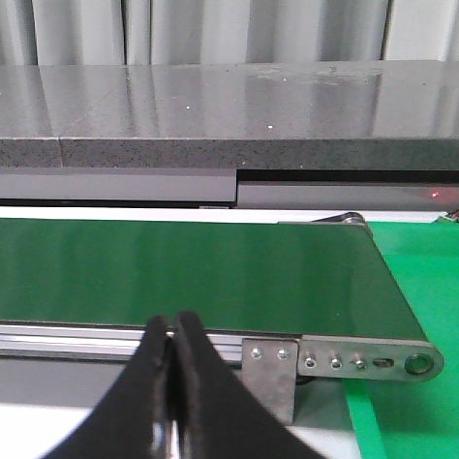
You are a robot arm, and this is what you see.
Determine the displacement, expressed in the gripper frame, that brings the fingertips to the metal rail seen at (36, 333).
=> 9.0 centimeters to the left, 10.6 centimeters down and 16.7 centimeters forward.
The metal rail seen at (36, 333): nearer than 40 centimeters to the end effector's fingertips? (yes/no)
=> Yes.
